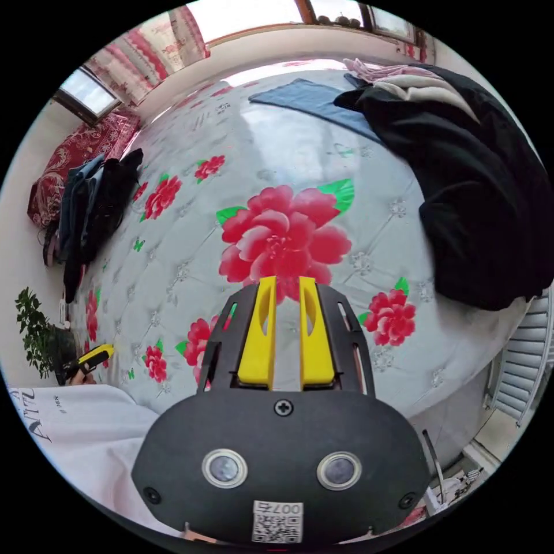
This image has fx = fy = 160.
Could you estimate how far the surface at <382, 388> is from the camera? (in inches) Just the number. 7.0
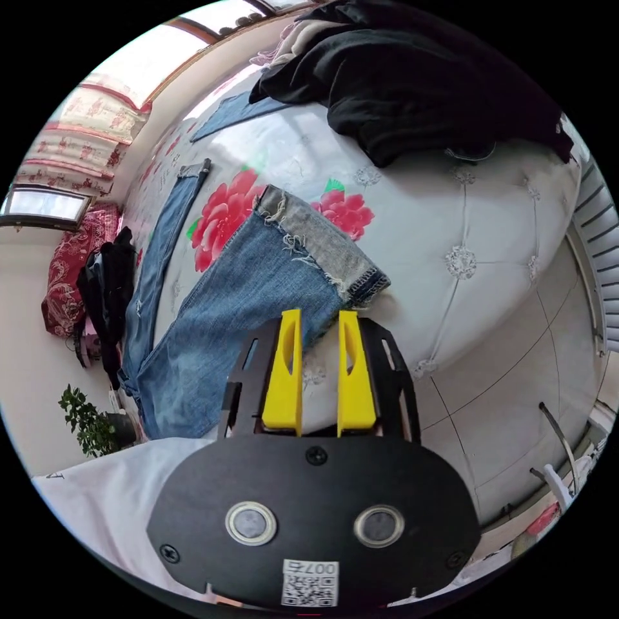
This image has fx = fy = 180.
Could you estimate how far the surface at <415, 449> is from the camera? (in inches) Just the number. 1.7
